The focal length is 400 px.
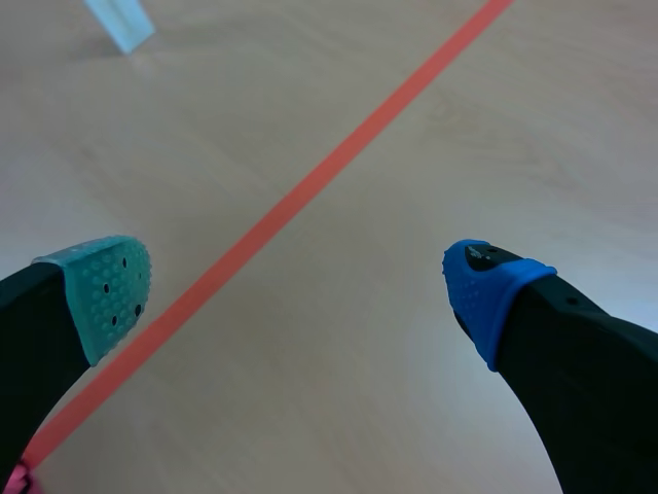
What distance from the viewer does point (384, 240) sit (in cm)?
30.7

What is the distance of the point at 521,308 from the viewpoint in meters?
0.088

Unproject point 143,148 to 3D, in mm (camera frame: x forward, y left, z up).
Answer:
(396, 190, 95)

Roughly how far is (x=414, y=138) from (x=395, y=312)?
152mm

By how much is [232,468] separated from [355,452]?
0.081 meters

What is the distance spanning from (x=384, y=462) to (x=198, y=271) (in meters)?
0.197

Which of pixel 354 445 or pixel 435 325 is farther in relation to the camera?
pixel 435 325

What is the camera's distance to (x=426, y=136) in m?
0.341

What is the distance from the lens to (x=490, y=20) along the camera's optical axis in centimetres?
38.5

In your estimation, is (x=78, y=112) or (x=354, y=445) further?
(x=78, y=112)

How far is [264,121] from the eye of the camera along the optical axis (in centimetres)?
38.2

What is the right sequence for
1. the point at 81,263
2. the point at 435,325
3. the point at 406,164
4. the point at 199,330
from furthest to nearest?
the point at 406,164 → the point at 199,330 → the point at 435,325 → the point at 81,263

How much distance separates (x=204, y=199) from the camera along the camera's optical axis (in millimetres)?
356

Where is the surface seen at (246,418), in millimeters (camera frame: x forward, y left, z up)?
(270, 60, -117)

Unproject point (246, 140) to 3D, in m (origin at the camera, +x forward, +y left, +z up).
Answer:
(0.376, 0.083, 0.098)

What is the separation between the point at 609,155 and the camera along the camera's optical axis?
0.303 meters

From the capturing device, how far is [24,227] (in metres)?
0.381

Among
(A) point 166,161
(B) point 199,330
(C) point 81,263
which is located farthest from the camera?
(A) point 166,161

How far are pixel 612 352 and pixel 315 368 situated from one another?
0.230 metres

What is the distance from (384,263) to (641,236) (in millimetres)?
178

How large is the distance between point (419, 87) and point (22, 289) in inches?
13.84

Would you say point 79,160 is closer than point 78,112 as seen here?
Yes

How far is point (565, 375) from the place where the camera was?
0.245 feet
